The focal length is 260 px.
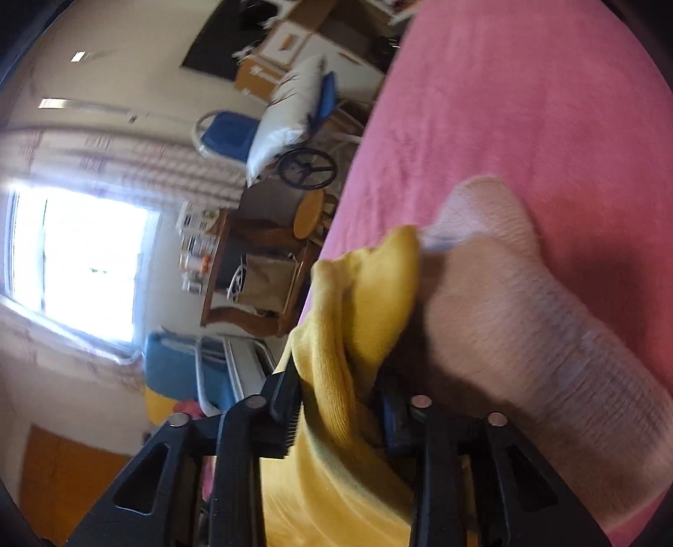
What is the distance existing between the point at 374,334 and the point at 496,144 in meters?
0.18

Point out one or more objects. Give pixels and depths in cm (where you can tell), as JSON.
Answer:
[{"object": "pale pink knit garment", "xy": [526, 316]}, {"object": "bed cover", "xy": [526, 105]}, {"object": "yellow garment", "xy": [337, 303], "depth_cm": 9.4}]

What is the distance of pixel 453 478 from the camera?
43mm

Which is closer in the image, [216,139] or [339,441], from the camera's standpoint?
[339,441]

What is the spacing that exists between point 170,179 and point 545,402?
1344 millimetres

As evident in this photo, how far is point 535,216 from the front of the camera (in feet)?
0.40

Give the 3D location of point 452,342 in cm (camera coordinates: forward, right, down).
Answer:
(9.4, 4.6, 2.2)

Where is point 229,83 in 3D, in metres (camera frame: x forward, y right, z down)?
(1.030, -0.595, -1.132)

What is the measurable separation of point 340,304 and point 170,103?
161.1 cm

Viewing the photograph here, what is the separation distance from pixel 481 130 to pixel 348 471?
24.4 cm

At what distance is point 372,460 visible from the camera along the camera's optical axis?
0.226 ft

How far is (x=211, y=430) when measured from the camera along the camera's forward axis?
0.06m

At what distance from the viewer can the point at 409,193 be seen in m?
0.24

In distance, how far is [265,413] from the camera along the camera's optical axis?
7.2cm

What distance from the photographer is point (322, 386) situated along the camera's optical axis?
0.260 ft

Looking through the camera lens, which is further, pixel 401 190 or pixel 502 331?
pixel 401 190

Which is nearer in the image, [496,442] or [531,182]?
[496,442]

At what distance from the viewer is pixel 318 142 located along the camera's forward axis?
2.514 feet
